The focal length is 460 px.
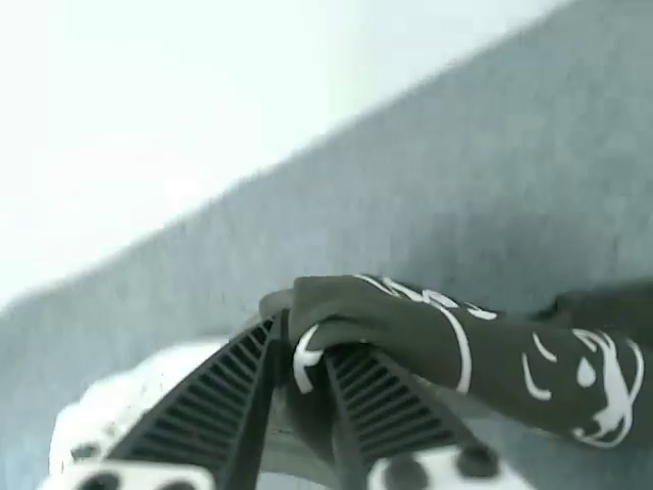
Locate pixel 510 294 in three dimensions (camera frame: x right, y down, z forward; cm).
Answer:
(14.4, 3.7, 35.7)

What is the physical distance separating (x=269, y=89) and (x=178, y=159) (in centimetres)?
11.8

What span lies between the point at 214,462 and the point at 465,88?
45.3 centimetres

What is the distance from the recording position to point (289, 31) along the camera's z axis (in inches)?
15.07

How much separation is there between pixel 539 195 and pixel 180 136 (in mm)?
326

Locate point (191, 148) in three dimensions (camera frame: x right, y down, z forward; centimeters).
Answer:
(-13.3, -9.7, 45.8)

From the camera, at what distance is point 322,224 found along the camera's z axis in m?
0.451

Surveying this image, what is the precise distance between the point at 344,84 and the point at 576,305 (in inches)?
11.28

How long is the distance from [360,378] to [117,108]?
0.368 m

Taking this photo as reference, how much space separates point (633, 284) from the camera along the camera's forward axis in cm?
32.9

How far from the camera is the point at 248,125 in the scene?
45.5cm

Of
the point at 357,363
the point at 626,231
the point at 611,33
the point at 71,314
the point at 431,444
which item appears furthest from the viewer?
the point at 71,314

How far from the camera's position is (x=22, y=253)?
506mm

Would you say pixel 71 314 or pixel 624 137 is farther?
pixel 71 314

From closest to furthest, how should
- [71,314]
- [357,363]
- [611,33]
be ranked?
1. [357,363]
2. [611,33]
3. [71,314]

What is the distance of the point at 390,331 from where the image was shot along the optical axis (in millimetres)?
119

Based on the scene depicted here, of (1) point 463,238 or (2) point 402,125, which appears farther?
(2) point 402,125

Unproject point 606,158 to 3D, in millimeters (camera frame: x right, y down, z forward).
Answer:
(229, -71, 375)

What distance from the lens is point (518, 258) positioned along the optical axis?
366 mm

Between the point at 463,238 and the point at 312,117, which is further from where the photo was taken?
the point at 312,117

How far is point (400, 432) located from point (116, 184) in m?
0.450

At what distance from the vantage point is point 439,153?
43.6 cm

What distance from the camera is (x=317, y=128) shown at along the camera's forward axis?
1.611 ft
